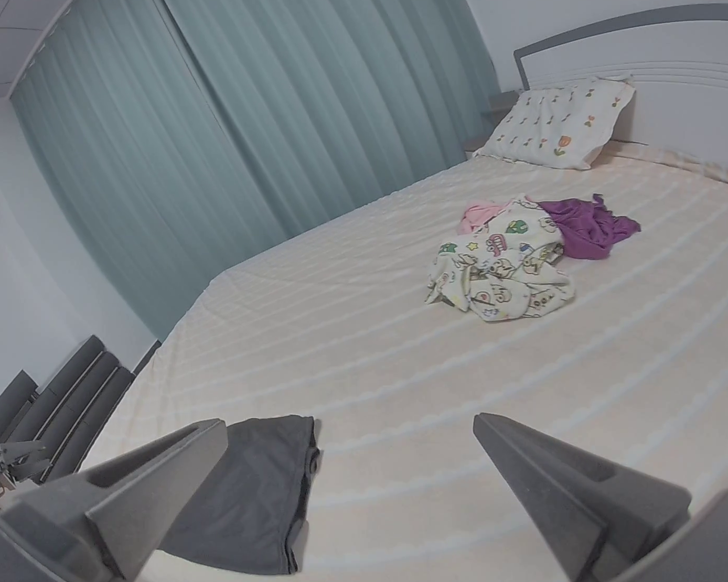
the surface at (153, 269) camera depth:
181.0 centimeters
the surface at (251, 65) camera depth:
119.1 centimeters
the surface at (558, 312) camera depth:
38.3 centimeters
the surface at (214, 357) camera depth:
71.5 centimeters
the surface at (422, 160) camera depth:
155.8 centimeters
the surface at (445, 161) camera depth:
157.5 centimeters
